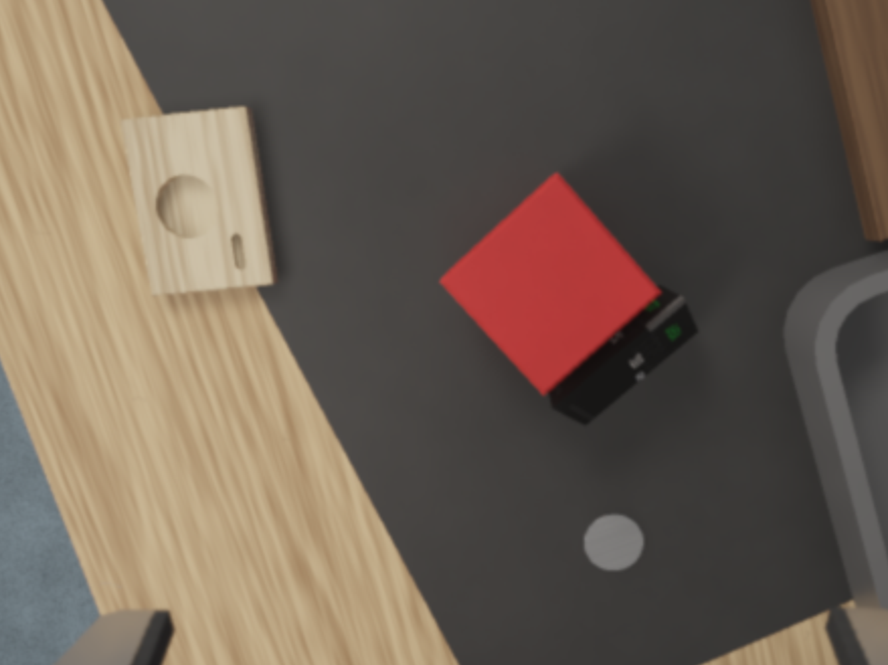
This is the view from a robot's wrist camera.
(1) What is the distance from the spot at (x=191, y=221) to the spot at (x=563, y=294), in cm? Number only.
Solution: 16
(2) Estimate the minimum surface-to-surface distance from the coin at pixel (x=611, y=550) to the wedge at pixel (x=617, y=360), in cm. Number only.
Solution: 4
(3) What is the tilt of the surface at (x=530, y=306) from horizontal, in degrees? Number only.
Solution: 0
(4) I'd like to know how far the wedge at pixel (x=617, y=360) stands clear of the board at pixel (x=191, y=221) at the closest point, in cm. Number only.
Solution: 12
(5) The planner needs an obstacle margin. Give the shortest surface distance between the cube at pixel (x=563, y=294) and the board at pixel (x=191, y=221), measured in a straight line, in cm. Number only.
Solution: 7
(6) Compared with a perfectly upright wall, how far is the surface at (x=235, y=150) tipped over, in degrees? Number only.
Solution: 90
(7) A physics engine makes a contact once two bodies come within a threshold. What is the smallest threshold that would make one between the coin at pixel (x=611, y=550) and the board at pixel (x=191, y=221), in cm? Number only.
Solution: 17
